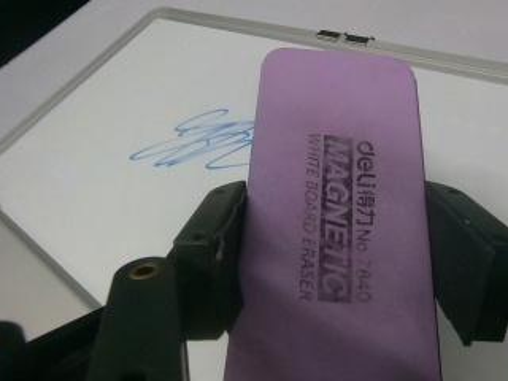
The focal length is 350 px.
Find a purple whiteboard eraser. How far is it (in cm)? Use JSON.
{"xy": [337, 321], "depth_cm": 8.1}
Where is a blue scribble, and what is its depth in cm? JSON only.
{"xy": [215, 138], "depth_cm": 24.5}
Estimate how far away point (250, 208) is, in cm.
9.1
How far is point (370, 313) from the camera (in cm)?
8.1
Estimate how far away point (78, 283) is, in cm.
20.8
